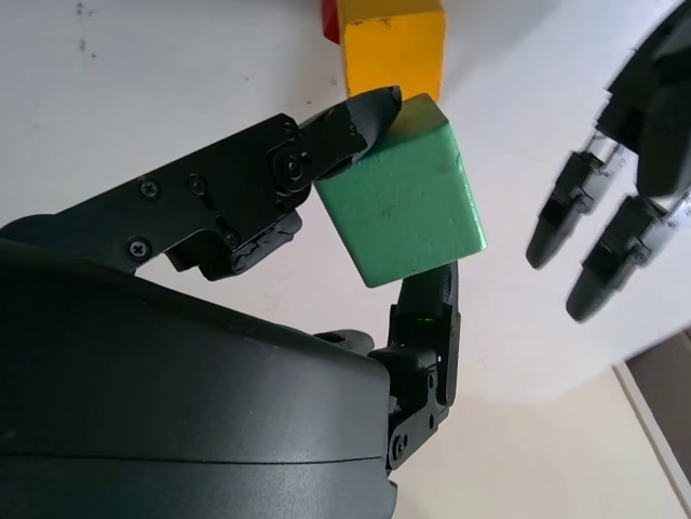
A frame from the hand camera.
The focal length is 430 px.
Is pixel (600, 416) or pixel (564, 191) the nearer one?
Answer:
Pixel (564, 191).
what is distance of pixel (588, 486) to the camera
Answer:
Looks like 860 mm.
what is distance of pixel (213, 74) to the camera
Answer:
The camera is 297 mm from pixel (213, 74).
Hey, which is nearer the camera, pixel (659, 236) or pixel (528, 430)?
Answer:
Pixel (659, 236) is closer.
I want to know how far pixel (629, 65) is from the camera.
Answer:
Maybe 241 mm.
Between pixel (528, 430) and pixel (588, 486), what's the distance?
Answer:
It's about 163 mm.
